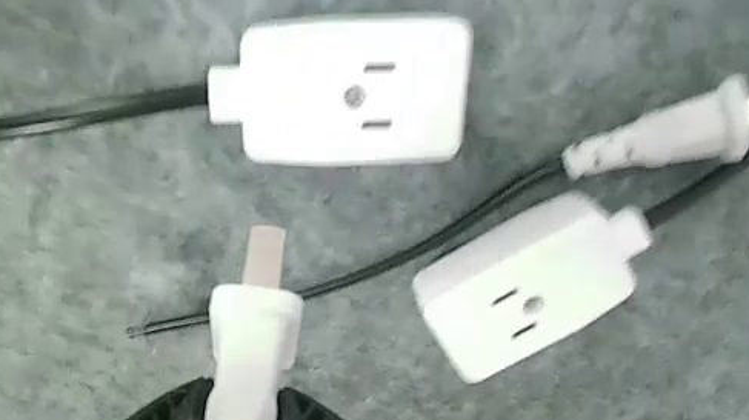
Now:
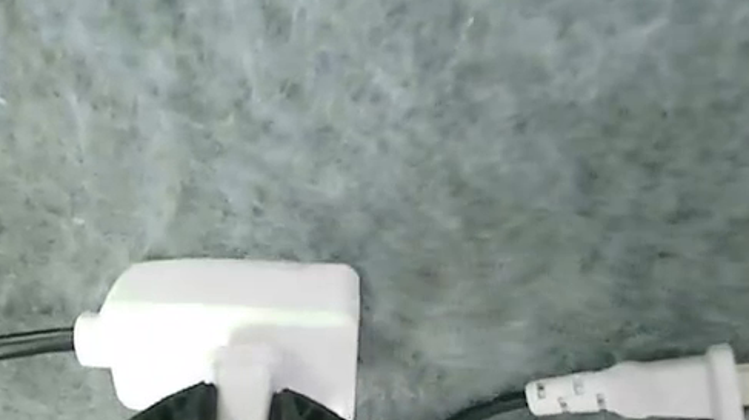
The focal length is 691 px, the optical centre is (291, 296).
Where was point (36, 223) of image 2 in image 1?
[147, 1]
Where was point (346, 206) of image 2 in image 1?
out of view
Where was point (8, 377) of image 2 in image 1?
[107, 166]
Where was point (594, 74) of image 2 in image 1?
out of view
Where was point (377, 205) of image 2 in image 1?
out of view
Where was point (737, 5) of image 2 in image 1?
out of view
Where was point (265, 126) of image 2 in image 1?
out of view
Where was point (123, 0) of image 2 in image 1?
out of view
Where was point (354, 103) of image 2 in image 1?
out of view
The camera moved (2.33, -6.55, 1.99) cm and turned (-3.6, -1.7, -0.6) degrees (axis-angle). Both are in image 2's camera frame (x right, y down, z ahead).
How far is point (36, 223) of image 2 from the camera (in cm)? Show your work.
Same point in image 1: (147, 1)
Lens distortion: small
Without the rotation = (147, 1) rotated by (3.6, 1.7, 0.6) degrees = (168, -51)
Shift in y = -51 − 223 = -274 px
Pixels from centre = -51 − 296 = -347 px
Depth = (focal length × move down − pixels from centre × move ahead) / shift = (691 × (-6.55) − (-347) × 1.99) / (-274) = (-4526.05 − (-690.53)) / (-274) = -3835.52 / (-274) = 14.0 cm
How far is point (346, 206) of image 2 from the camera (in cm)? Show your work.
Same point in image 1: out of view, so can't triangulate
Depth by eye ≈ 13.1 cm
